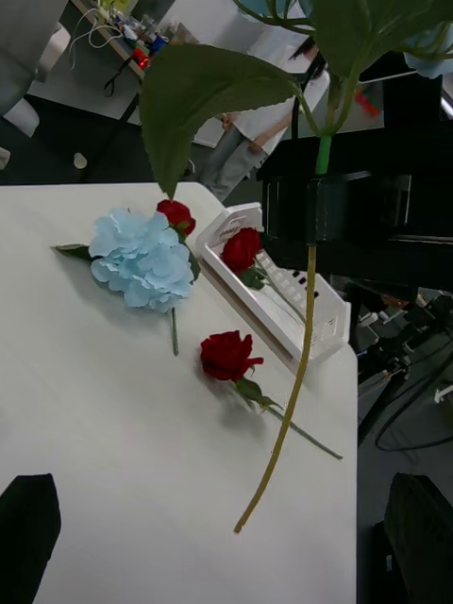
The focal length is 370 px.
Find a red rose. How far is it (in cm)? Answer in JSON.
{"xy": [228, 355], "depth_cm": 55.4}
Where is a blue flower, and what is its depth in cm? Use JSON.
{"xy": [148, 262], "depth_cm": 50.2}
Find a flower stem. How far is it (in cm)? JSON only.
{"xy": [174, 311], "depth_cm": 59.6}
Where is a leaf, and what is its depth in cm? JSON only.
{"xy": [75, 250], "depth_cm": 51.5}
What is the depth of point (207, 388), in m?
0.538
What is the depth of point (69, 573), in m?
0.281
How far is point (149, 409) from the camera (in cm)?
43.9
